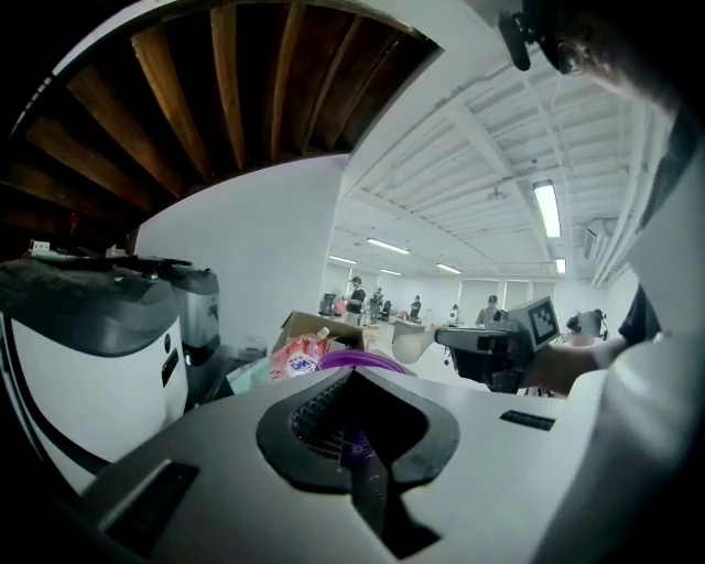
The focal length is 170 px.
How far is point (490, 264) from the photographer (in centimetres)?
373.7

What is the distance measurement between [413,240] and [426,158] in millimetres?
2363

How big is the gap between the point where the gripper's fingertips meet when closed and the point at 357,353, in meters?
0.28

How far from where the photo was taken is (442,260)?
4.53 meters

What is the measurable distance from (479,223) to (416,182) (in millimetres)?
1405

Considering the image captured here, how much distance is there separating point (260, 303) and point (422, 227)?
9.295ft

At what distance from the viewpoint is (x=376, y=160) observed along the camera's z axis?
1.37 m

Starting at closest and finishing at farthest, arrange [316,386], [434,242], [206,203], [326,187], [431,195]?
1. [316,386]
2. [206,203]
3. [326,187]
4. [431,195]
5. [434,242]

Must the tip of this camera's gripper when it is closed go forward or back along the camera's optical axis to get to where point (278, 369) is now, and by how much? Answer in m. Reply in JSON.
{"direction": "forward", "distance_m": 0.219}

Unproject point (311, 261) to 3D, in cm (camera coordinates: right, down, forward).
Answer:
(-36.5, -20.7, 149.4)

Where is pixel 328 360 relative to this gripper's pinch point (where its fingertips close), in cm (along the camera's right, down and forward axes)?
(-5.4, 10.8, 22.0)

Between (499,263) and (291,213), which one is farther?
(499,263)

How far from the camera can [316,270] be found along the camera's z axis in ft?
5.01

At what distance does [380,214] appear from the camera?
107.95 inches

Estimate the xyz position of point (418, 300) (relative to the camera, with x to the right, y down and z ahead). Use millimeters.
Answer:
(1997, 478, 4748)

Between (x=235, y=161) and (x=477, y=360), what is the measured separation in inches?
65.73

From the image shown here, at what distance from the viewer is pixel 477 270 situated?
4225 mm

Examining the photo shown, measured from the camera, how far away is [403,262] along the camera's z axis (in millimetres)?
4764

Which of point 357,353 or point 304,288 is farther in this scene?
point 304,288

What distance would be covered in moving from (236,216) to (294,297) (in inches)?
33.80

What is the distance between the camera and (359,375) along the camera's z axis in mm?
98

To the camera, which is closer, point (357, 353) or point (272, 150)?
point (357, 353)

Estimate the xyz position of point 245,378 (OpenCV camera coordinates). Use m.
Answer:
(-0.225, 0.201, 0.291)

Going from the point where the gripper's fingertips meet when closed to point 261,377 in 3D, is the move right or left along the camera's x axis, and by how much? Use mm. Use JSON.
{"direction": "left", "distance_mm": 200}

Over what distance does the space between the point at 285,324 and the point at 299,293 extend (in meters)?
0.50

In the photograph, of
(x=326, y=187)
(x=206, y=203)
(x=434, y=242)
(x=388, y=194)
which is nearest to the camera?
(x=206, y=203)

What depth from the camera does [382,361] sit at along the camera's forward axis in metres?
0.34
